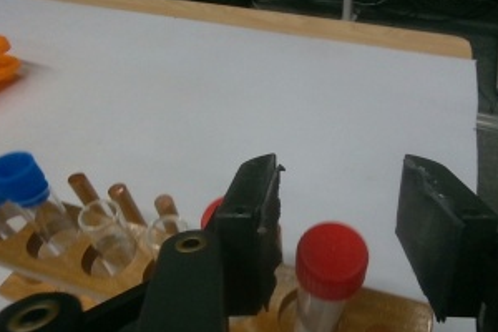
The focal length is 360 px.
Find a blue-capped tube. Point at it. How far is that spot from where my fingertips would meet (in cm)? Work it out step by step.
Where the fingertips would meet: at (331, 186), depth ≈ 11.2 cm
Blue-capped tube: at (14, 173), depth ≈ 13.8 cm
Forward = object depth - fingertip depth = 13.8 - 11.2 = 2.6 cm
Right of the fingertips ≈ -12.0 cm
Down from the fingertips ≈ -0.3 cm
Total distance = sqrt(forward^2 + right^2 + down^2) = sqrt(2.6^2 + (-12.0)^2 + (-0.3)^2) = 12.3 cm
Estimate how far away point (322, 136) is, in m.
0.33
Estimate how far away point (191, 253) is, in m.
0.07
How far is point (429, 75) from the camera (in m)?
0.40
